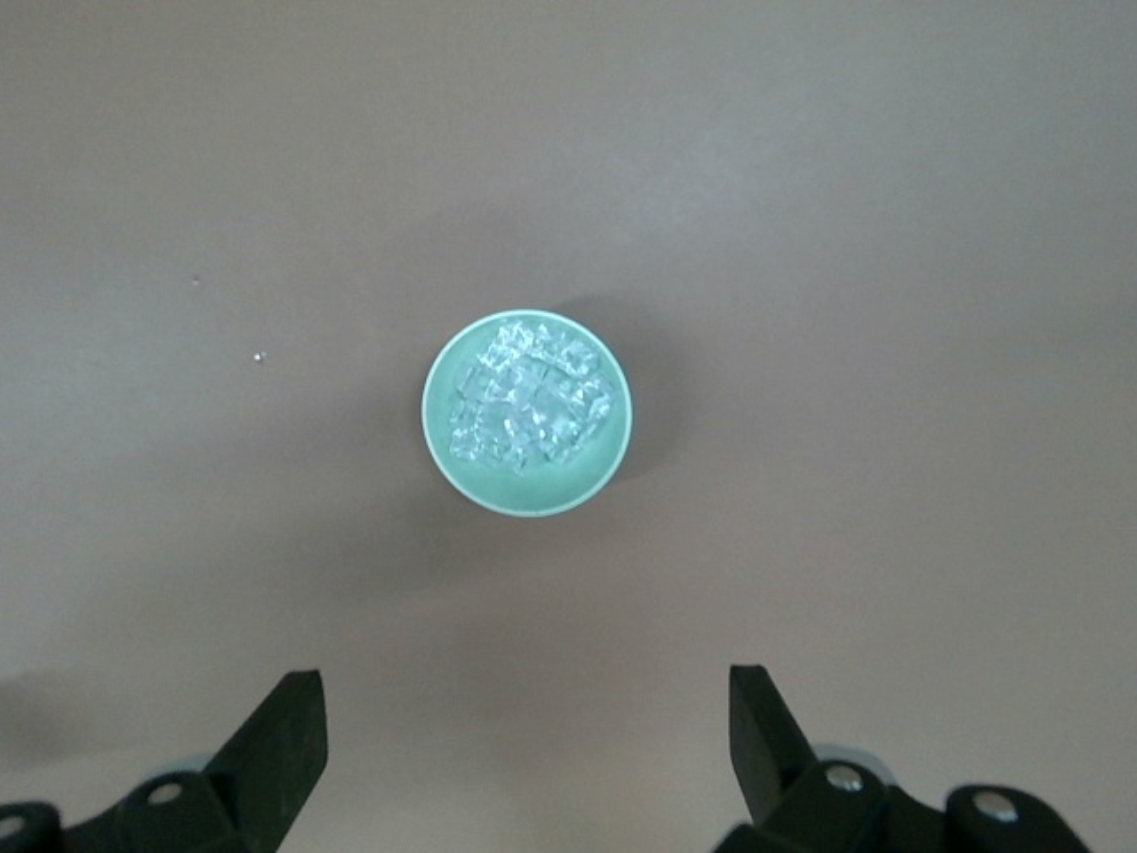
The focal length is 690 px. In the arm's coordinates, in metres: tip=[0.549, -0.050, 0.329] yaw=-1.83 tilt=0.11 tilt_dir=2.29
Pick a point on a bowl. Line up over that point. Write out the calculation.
Bowl: at (610, 459)
Where the gripper would land: (580, 424)
Error right in the image ≈ 0.020 m
Error up in the image ≈ -0.018 m
Image right, in the arm's axes = (cos(yaw), sin(yaw)) = (cos(-1.83), sin(-1.83)) = (-0.256, -0.967)
Image up, in the arm's axes = (-sin(yaw), cos(yaw)) = (0.967, -0.256)
Move = error right * image right + error up * image up = 0.020 * (-0.256, -0.967) + (-0.018) * (0.967, -0.256) = (-0.023, -0.015) m
Goal = tip + move = (0.549, -0.050) + (-0.023, -0.015) = (0.526, -0.065) m
Distance to move = sqrt((-0.023)^2 + (-0.015)^2) = 0.027 m
Lined up already (within 0.02 m)? 0.027 >= 0.02, so no
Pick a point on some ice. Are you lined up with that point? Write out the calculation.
Ice: at (526, 409)
Where the gripper would land: (580, 424)
Error right in the image ≈ -0.035 m
Error up in the image ≈ 0.011 m
Image right, in the arm's axes = (cos(yaw), sin(yaw)) = (cos(-1.83), sin(-1.83)) = (-0.256, -0.967)
Image up, in the arm's axes = (-sin(yaw), cos(yaw)) = (0.967, -0.256)
Move = error right * image right + error up * image up = -0.035 * (-0.256, -0.967) + 0.011 * (0.967, -0.256) = (0.020, 0.031) m
Goal = tip + move = (0.549, -0.050) + (0.020, 0.031) = (0.569, -0.019) m
Distance to move = sqrt(0.020^2 + 0.031^2) = 0.037 m
Lined up (within 0.02 m)? 0.037 >= 0.02, so no
